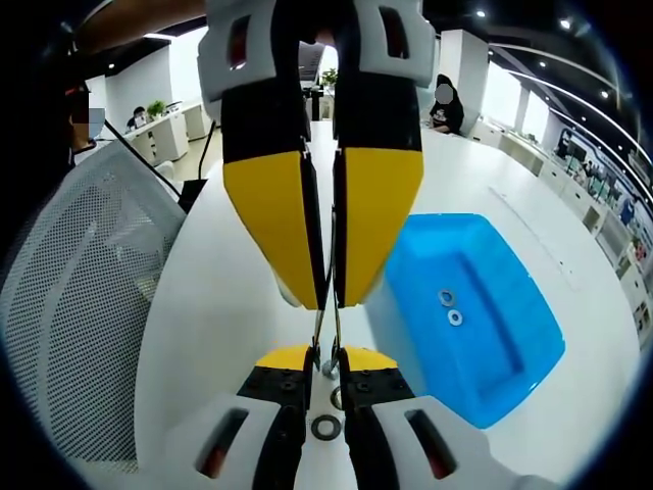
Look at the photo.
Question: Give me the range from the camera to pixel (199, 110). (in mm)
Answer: 2672

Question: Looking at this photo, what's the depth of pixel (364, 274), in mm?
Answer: 61

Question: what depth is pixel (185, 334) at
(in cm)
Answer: 14.0

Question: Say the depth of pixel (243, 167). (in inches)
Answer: 1.9

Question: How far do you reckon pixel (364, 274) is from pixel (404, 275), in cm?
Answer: 10.4

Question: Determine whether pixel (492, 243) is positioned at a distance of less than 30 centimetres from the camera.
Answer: Yes.

